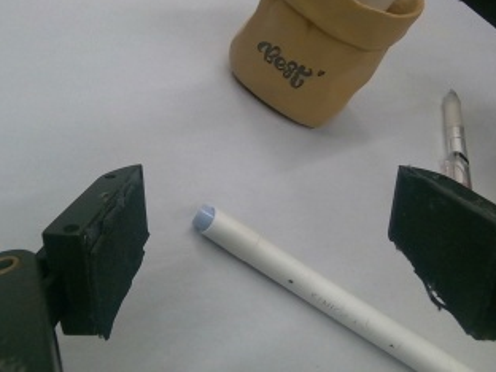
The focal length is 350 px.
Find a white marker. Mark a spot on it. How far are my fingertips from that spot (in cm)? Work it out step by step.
Where the fingertips would meet: at (264, 187), depth ≈ 11.2 cm
White marker: at (318, 293), depth ≈ 14.1 cm
Ahead = object depth − fingertip depth = 14.1 − 11.2 = 2.9 cm
Right of the fingertips ≈ 2.5 cm
Down from the fingertips ≈ 4.4 cm
Total distance = √(ahead² + right² + down²) = √(2.9² + 2.5² + 4.4²) = 5.8 cm
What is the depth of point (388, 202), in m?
0.20
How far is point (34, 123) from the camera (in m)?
0.16
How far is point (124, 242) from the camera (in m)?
0.08
